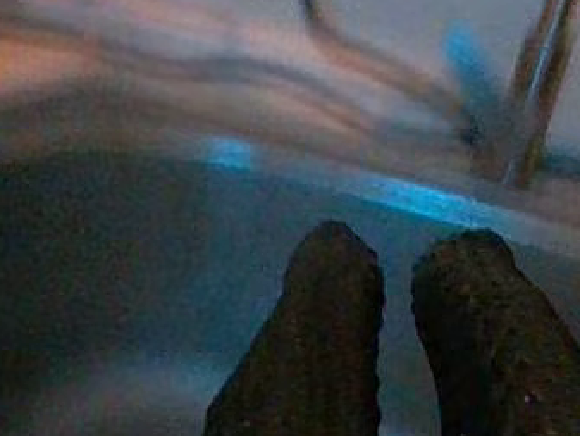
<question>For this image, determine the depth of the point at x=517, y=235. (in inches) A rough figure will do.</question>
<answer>13</answer>
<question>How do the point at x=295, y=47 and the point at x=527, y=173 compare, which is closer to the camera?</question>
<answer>point at x=527, y=173</answer>
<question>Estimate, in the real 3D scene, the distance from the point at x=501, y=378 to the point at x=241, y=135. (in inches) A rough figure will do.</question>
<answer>13</answer>
